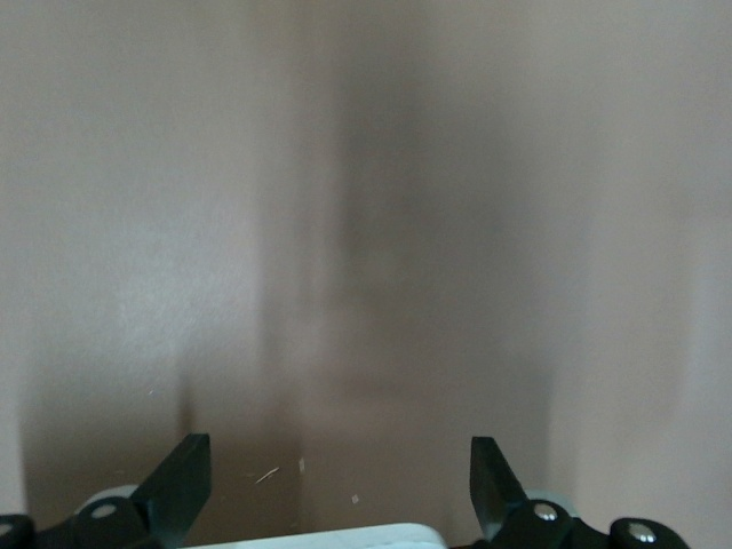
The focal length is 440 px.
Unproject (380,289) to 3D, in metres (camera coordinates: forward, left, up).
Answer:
(0.305, -0.007, -0.007)

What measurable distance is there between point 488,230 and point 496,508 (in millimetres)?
226

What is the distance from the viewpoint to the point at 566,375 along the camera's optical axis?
13.34 inches

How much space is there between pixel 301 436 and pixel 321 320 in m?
0.08

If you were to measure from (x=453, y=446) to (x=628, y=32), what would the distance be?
32.8 cm

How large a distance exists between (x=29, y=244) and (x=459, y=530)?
1.158ft

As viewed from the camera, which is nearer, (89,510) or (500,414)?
(89,510)

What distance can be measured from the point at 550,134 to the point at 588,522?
1.010ft

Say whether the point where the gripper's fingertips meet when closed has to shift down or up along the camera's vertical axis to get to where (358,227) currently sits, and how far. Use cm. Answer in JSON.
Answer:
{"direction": "up", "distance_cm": 9.7}

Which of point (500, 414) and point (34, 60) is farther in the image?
point (500, 414)

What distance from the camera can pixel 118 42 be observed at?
0.26 m

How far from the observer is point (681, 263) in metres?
0.35

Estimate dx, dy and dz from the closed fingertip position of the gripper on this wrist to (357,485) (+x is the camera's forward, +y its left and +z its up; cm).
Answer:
(15.3, -0.2, -8.6)

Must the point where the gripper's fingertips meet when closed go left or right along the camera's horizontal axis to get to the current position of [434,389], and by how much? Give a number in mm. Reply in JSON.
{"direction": "right", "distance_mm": 57}

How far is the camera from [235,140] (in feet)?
0.91

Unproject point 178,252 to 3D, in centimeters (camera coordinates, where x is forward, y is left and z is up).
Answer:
(27.8, 12.0, 1.7)

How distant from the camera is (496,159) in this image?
31.0cm

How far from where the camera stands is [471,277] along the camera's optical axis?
316 mm

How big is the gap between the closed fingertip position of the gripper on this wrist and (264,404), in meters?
0.15

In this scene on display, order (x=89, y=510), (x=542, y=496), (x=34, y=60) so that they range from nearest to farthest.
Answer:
(x=89, y=510)
(x=34, y=60)
(x=542, y=496)

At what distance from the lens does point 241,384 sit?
0.965ft

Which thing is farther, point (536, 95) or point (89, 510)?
point (536, 95)

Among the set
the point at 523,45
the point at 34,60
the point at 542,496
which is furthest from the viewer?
the point at 542,496

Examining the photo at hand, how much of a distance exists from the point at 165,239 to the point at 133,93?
3.49 inches

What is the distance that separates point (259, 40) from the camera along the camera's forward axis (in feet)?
0.90

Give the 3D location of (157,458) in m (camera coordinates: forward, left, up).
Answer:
(0.288, 0.139, -0.117)

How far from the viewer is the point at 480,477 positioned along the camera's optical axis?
13.3 centimetres
